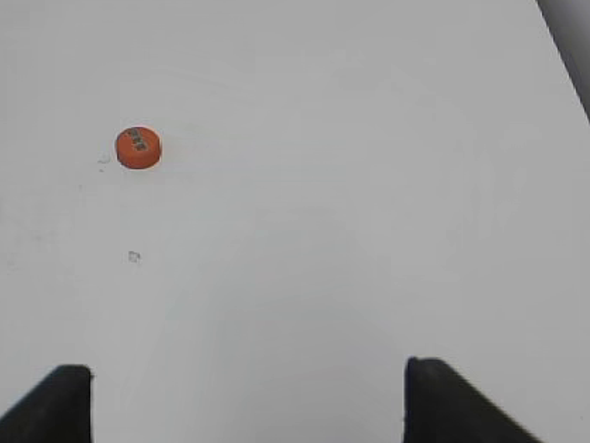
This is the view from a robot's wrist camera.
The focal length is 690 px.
**Question:** Tell me the width of the orange cap in the real world. Roughly is fine.
**Answer:** I'd say 28 millimeters.

**Question:** Estimate how far from the lens the orange cap is. Roughly is fine.
**Answer:** I'd say 447 millimeters.

